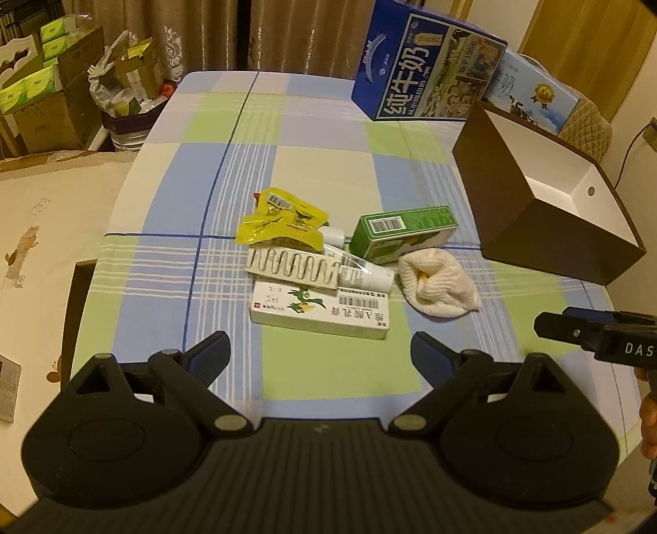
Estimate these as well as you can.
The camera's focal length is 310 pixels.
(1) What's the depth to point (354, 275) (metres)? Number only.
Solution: 0.306
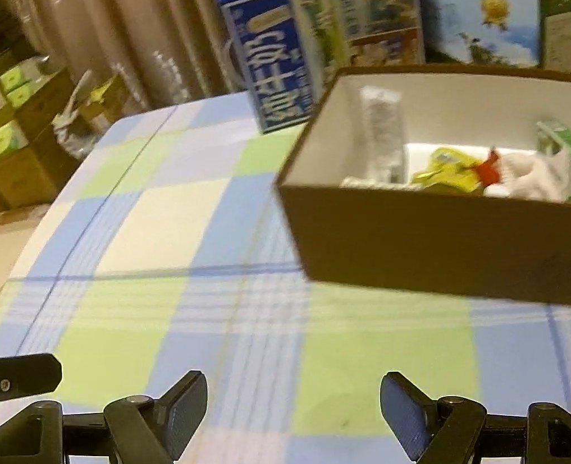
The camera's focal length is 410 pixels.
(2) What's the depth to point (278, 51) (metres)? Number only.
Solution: 0.566
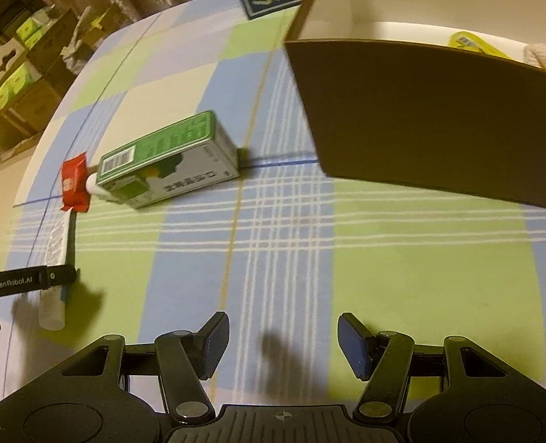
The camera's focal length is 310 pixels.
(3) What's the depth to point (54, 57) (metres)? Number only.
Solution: 0.868
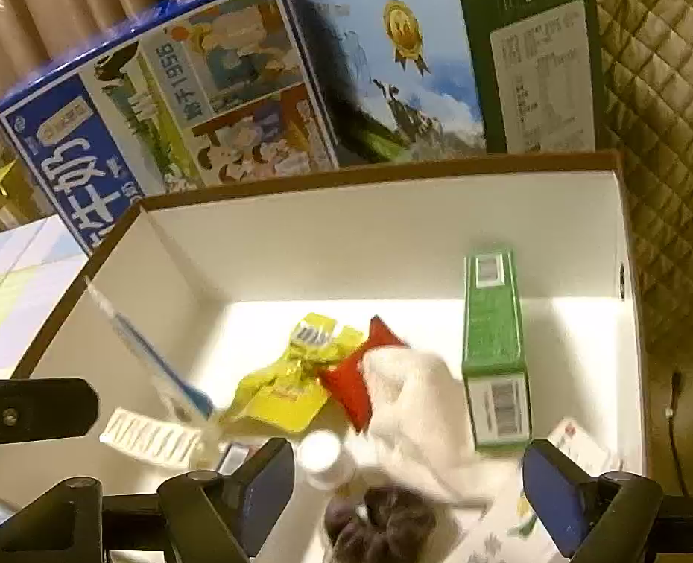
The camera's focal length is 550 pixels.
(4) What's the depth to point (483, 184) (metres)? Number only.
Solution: 0.315
